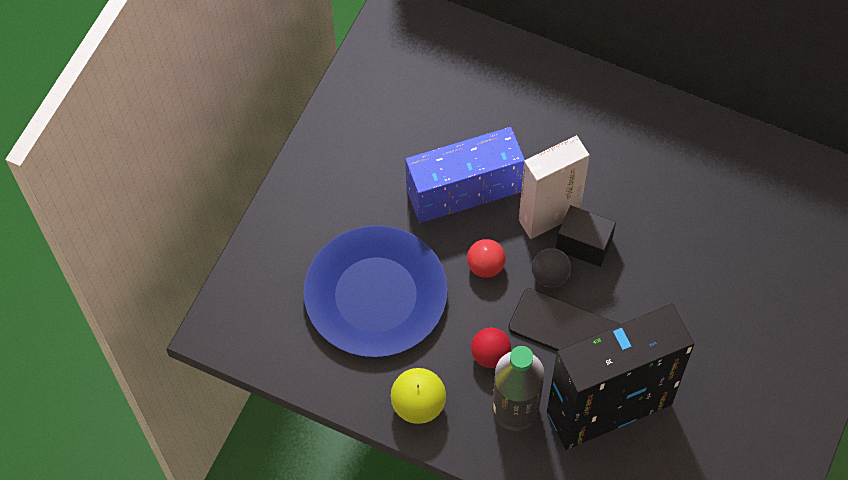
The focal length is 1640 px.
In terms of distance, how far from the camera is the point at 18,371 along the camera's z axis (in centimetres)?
332.6

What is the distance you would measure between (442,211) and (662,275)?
0.335 m

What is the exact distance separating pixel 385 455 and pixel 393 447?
96.6cm

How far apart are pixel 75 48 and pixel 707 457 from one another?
195.3cm

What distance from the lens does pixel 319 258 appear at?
2.391 metres

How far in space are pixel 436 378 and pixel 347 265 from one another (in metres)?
0.242

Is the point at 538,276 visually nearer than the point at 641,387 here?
No

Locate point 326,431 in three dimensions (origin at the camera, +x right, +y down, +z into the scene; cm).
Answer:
(-19.4, 38.1, 326.4)

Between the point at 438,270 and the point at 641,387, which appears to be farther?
the point at 438,270

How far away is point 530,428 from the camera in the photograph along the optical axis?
7.529 feet

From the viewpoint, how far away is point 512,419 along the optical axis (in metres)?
2.253

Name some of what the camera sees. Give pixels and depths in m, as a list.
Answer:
- ball (551, 267): 2.341 m

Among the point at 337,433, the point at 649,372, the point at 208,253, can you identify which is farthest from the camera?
the point at 337,433

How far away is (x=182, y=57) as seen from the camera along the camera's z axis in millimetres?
2265

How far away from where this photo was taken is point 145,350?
102.26 inches

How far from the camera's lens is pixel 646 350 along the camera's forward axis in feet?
6.874

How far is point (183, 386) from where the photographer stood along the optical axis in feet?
9.380

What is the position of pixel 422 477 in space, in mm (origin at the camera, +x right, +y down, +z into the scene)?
(-3, 466, 3221)
